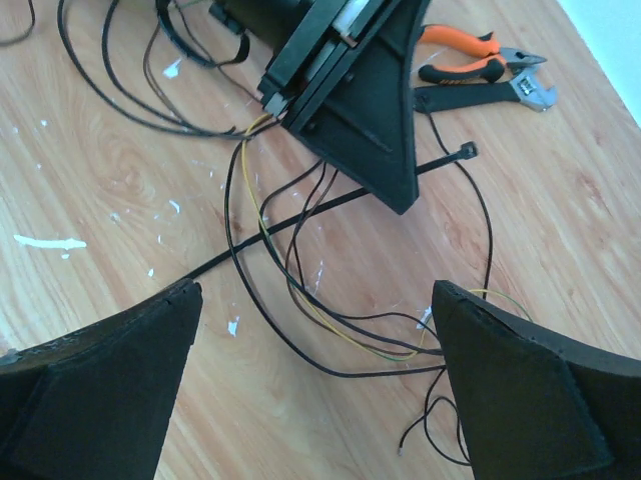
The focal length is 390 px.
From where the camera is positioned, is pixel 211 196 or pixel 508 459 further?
pixel 211 196

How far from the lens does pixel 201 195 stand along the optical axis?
252 mm

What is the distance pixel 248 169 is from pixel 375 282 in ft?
0.396

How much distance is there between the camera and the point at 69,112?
235mm

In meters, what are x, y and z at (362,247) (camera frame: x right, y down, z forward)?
(0.033, 0.007, 0.287)

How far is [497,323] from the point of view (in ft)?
0.326

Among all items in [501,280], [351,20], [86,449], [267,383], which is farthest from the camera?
[501,280]

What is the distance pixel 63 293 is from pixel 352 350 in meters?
0.177

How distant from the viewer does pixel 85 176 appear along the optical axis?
0.752ft

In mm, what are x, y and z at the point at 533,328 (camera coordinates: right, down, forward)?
(54, 23, 96)

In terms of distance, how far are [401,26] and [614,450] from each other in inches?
6.72

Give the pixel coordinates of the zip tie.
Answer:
(463, 152)

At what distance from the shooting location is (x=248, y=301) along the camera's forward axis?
9.73 inches

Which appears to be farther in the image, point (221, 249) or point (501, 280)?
point (501, 280)

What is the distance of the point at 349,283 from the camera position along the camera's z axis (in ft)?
0.905

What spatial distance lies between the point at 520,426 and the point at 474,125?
331 mm

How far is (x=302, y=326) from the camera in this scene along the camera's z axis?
256mm

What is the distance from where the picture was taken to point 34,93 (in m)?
0.230
